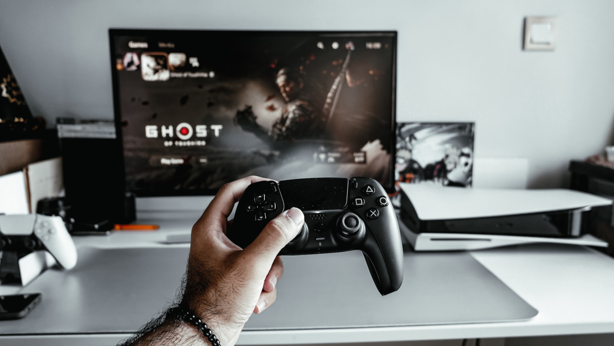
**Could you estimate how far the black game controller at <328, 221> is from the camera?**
42.3 centimetres

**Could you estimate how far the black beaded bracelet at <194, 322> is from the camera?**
39.2 centimetres

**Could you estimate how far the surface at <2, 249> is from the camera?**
57.5 centimetres

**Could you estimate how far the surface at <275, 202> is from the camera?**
42.2 centimetres

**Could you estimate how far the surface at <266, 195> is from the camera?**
42.6 centimetres

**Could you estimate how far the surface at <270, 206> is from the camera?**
41.8 centimetres

